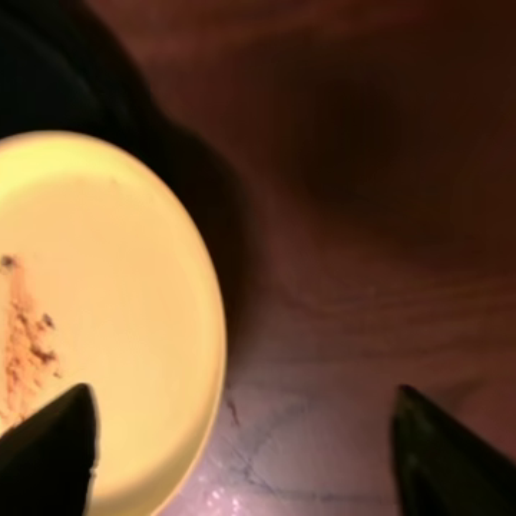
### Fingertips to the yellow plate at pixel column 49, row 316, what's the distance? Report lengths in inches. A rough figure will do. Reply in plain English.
6 inches.

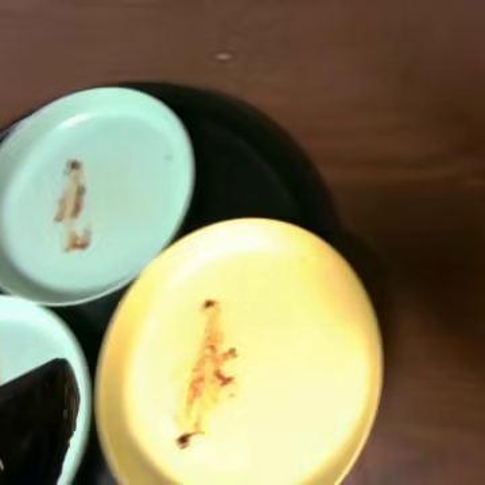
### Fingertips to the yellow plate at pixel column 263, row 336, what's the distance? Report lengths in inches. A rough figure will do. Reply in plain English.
7 inches.

